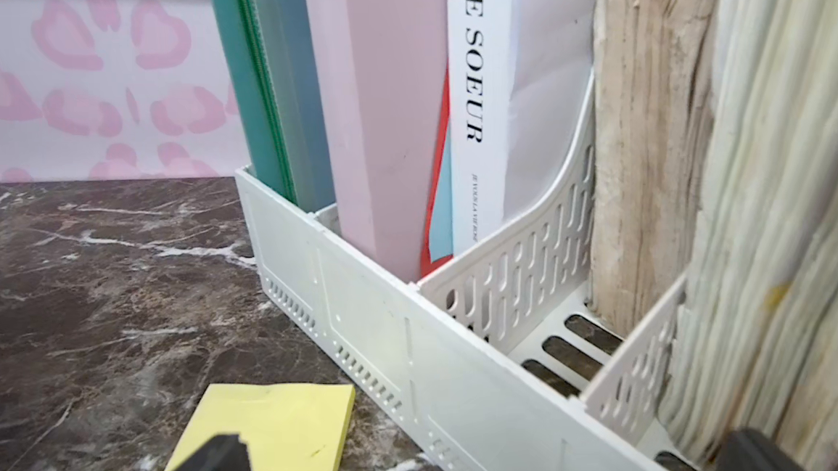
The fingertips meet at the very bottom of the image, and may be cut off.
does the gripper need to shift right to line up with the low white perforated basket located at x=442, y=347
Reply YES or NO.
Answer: NO
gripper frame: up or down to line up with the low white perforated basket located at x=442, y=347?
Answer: Down.
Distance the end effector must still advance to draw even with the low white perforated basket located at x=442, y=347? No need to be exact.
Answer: About 3 inches.
